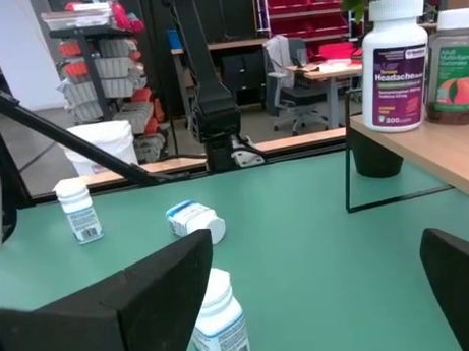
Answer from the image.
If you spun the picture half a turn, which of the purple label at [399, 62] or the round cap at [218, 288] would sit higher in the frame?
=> the round cap
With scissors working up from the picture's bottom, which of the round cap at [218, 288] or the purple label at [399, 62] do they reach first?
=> the round cap
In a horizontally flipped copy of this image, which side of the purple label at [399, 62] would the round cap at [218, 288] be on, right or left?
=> right
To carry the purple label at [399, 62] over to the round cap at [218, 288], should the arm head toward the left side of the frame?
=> yes
